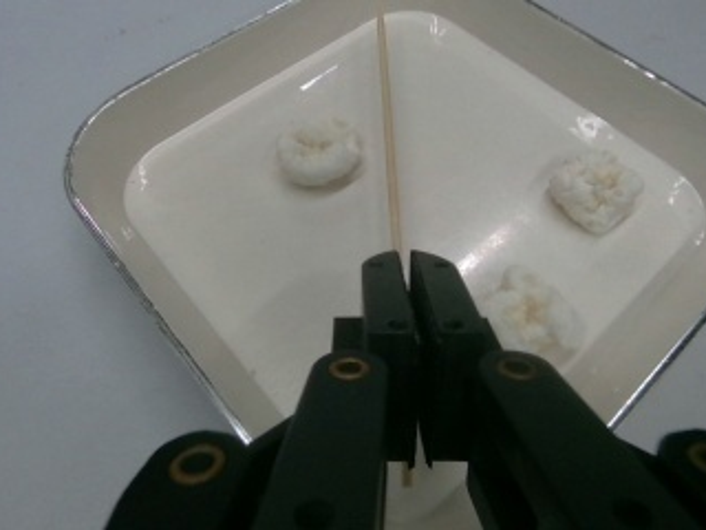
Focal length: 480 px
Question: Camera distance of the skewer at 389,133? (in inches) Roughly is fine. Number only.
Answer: 6

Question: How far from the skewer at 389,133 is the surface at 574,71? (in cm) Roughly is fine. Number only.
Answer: 6

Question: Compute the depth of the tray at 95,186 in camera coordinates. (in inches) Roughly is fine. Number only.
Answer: 5

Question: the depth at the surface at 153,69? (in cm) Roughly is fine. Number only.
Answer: 17

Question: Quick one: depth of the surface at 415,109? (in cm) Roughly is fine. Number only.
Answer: 16

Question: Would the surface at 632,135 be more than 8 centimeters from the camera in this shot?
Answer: Yes.

